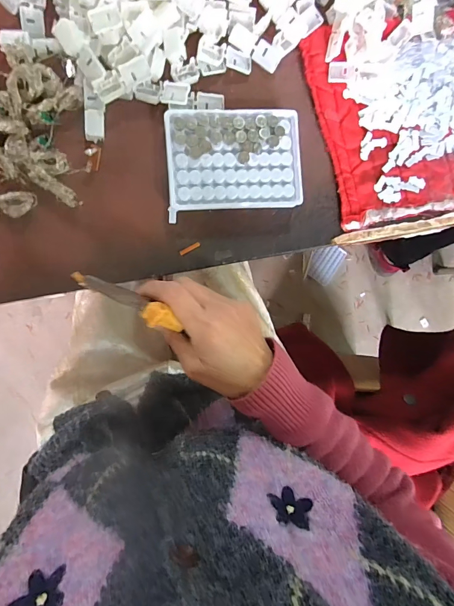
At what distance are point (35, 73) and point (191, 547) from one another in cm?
40.8

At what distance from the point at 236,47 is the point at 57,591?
1.524ft

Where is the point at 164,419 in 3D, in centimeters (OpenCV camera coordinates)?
(-7.1, 13.1, 40.9)

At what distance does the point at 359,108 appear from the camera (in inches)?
15.33

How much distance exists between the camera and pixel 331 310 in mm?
1154

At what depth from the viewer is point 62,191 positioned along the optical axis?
1.117 ft

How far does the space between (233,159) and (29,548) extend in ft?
1.151

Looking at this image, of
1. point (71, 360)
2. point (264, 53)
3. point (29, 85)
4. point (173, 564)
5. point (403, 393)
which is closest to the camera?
point (173, 564)

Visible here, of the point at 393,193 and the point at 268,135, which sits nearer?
the point at 268,135

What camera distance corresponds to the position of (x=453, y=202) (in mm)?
405

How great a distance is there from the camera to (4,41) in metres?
0.336

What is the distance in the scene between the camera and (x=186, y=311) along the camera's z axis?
287mm

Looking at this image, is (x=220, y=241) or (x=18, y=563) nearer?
(x=18, y=563)

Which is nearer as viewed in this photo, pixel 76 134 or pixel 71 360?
pixel 76 134

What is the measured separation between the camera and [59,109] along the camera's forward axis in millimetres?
341

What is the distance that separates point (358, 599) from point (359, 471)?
0.126 meters

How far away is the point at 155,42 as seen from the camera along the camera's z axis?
0.344 m

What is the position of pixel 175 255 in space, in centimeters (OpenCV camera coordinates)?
(-5.3, -4.9, 37.1)

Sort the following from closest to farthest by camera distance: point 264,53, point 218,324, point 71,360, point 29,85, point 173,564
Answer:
point 173,564 < point 218,324 < point 29,85 < point 264,53 < point 71,360

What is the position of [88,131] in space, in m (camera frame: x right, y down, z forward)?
(-0.132, -0.164, 0.348)

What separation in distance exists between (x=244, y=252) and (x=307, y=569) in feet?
0.881

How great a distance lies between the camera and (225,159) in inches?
14.01

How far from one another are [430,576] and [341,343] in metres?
0.990
